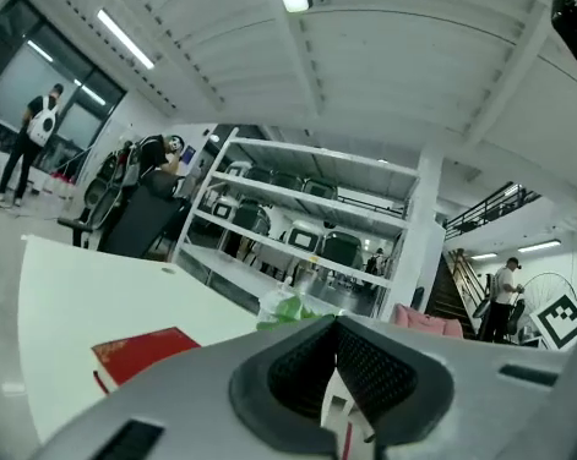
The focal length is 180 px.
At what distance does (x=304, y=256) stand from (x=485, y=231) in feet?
16.061

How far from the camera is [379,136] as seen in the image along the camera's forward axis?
1.876 meters

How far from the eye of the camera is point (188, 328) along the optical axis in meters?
0.412

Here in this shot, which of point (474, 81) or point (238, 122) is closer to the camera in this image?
point (474, 81)

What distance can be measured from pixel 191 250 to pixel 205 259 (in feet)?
0.696

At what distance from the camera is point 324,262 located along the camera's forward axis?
1.224 meters

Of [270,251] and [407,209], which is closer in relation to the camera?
[407,209]

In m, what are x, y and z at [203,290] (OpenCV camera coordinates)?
(-0.321, 0.224, 0.675)

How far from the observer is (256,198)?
2.318m

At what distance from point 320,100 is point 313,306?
7.722 feet

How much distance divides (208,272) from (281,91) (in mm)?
2550

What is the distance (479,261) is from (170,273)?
6.635m

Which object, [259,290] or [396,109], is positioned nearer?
[259,290]

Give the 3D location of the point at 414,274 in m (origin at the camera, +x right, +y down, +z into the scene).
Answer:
(1.047, 0.393, 1.302)

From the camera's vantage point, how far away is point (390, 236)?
4.906 ft

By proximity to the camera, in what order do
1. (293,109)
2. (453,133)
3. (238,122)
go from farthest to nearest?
(238,122) → (293,109) → (453,133)

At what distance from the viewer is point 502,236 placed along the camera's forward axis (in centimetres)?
242.5

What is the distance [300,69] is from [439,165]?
174.8cm

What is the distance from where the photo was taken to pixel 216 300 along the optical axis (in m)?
0.637

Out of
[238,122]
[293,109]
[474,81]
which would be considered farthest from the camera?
[238,122]

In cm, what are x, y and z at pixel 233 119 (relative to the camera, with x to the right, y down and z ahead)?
(-103.0, -191.0, 298.8)

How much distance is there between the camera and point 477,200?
12.196 feet

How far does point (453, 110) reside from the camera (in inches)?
47.42
